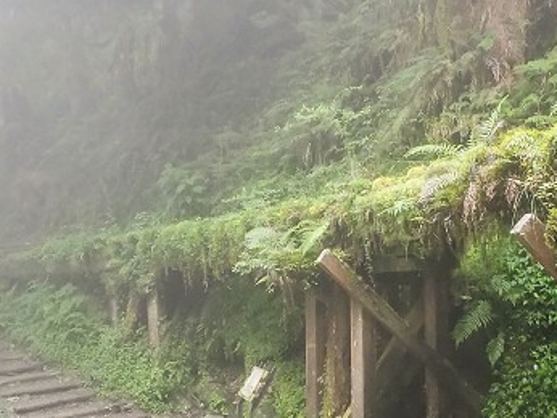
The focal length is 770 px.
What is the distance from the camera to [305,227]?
28.0 feet

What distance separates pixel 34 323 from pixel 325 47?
328 inches

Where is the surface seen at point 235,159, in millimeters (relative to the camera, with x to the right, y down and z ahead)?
(-834, -965, 15833)

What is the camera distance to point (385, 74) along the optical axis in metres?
14.0

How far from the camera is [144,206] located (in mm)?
17383

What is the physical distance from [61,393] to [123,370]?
101 centimetres

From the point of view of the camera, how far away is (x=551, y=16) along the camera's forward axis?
1108cm

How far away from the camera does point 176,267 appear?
12147mm

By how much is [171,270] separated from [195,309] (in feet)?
2.45

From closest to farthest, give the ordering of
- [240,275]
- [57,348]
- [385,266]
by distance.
1. [385,266]
2. [240,275]
3. [57,348]

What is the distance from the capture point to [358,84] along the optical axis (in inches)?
575

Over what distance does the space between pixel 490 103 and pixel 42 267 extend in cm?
1019

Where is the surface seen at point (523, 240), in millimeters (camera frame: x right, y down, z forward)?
(1729, 219, 5270)

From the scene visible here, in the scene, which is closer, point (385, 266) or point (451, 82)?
point (385, 266)

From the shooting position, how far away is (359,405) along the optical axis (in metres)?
8.06

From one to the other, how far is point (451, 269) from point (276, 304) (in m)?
3.30

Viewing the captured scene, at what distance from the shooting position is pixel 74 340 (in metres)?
14.3

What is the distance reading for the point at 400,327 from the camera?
807cm

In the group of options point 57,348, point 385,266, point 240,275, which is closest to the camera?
point 385,266

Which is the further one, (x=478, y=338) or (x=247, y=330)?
(x=247, y=330)

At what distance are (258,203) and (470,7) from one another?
14.8ft

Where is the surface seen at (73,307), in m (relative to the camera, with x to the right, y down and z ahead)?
(-3.87, 1.91, 15.00)

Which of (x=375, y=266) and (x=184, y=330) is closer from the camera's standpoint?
(x=375, y=266)
